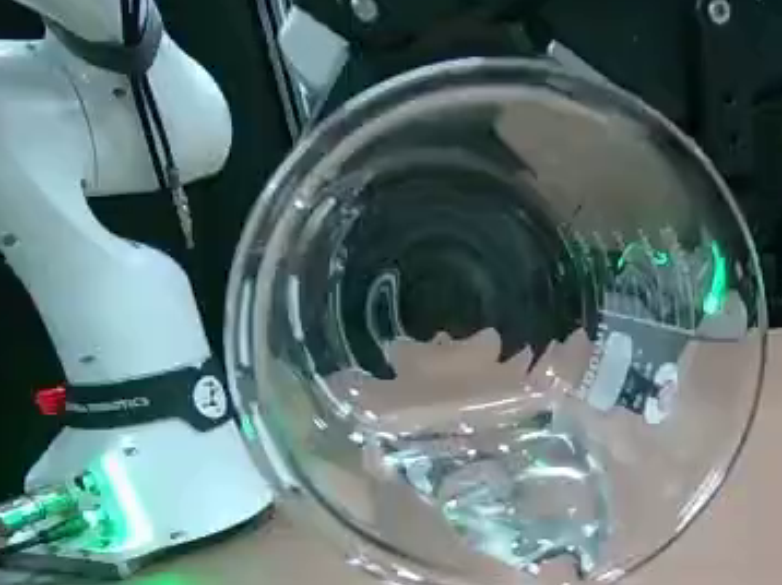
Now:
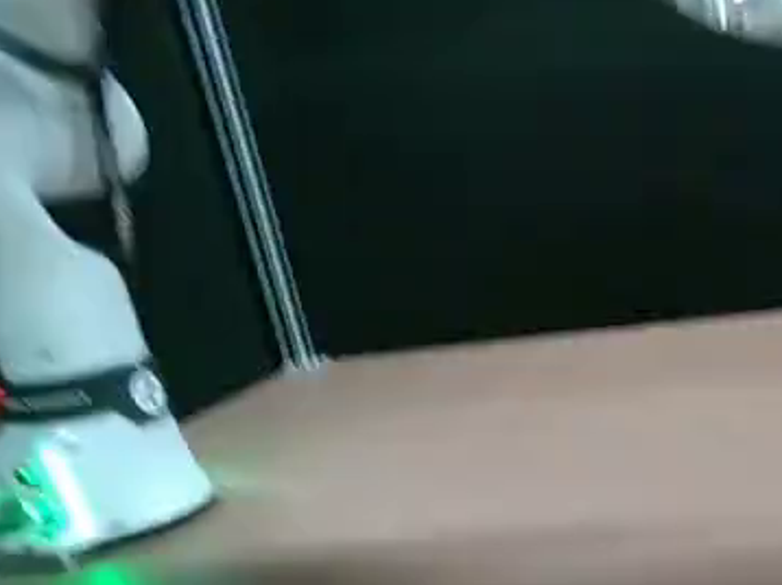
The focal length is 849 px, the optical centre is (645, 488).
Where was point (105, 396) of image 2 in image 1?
[165, 399]
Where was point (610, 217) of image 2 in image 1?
hidden
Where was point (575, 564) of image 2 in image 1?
out of view
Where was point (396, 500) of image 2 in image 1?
hidden
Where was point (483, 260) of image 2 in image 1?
hidden
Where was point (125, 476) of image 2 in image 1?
[184, 482]
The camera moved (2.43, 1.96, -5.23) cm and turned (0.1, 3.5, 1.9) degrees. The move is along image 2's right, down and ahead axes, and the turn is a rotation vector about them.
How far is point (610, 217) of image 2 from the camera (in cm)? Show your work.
Same point in image 1: hidden, so can't triangulate
Depth: about 127.9 cm
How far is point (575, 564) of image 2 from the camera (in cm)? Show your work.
Same point in image 1: out of view, so can't triangulate
Depth: about 59.8 cm
